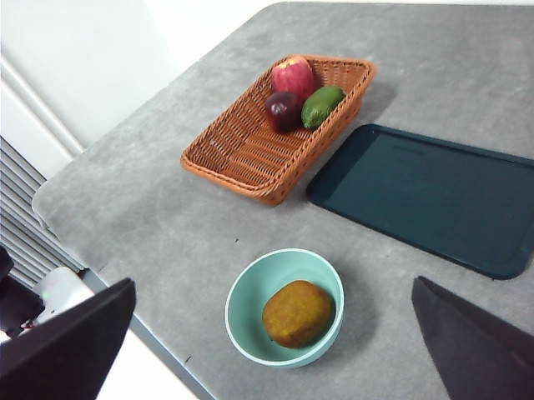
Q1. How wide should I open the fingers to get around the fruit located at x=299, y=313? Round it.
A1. 0.07 metres

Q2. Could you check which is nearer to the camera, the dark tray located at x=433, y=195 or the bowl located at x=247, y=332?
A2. the bowl

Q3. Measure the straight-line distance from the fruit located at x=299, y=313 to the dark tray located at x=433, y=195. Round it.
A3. 0.22 metres

